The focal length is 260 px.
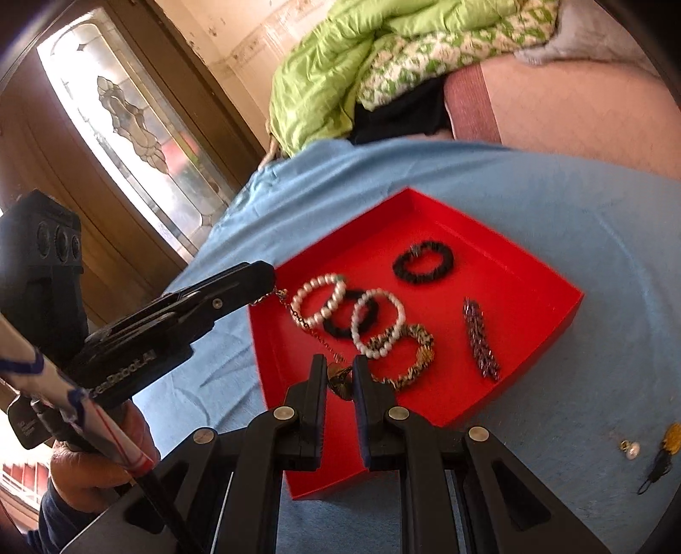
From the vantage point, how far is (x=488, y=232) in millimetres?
196

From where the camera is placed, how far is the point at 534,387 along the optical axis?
131 millimetres

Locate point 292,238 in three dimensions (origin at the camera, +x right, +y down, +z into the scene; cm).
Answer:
(-6.7, -8.5, 38.8)

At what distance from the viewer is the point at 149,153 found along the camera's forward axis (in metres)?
0.675

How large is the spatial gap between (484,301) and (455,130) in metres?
0.431

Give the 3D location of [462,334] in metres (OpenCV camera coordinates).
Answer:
(0.097, 0.031, 0.184)

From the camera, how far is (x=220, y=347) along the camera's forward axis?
29.9 cm

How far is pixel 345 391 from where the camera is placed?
114 millimetres

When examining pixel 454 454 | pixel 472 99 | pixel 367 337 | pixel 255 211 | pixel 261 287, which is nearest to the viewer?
pixel 454 454

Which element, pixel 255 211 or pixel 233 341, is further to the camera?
pixel 255 211

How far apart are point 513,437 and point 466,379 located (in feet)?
0.182

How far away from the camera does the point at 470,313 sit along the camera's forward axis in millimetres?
178

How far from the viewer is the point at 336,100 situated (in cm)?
47.3

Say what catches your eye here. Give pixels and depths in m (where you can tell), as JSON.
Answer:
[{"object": "black band", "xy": [341, 330]}, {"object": "purple bracelet", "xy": [481, 341]}, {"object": "black bracelet", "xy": [422, 262]}, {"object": "gold pendant", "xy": [341, 382], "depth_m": 0.114}, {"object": "tiny earring", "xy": [630, 448]}, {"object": "speckled bracelet", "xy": [411, 354]}]

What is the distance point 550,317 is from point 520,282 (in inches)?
1.68

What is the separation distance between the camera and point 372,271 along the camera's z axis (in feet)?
0.888

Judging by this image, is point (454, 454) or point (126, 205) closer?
point (454, 454)

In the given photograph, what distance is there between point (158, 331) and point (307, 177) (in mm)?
467
